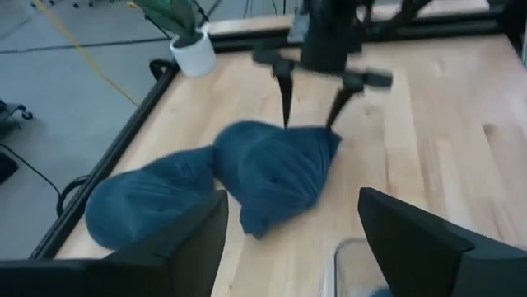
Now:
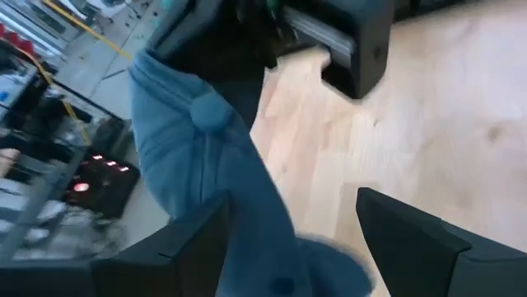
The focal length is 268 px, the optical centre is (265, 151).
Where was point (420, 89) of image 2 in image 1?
[330, 83]
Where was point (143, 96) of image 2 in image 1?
moved
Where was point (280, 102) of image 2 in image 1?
[226, 81]
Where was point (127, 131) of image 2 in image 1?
[7, 117]
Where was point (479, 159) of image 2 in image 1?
[360, 123]
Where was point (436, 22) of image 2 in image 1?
hidden
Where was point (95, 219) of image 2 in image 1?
out of view
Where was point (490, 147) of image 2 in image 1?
[366, 117]
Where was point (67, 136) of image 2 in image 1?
out of view
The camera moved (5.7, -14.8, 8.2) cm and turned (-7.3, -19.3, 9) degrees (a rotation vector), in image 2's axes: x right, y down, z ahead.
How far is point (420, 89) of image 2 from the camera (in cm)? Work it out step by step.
Match in image 1: (330, 83)
Lens distortion: small
Without the rotation = (330, 83) rotated by (7.3, 19.3, -9) degrees = (427, 12)
Parallax in y = 12 - 89 = -77 px
Pixels from centre = 12 - 151 = -139 px
Depth = (focal length · move down - pixels from centre · move ahead) / parallax = (268 · (-14.8) - (-139) · 8.2) / (-77) = (-3966.4 - (-1139.8)) / (-77) = -2826.6 / (-77) = 36.7 cm
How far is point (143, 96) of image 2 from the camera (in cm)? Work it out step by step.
Match in image 1: it moved, so can't triangulate
Depth by eye ≈ 12.1 cm
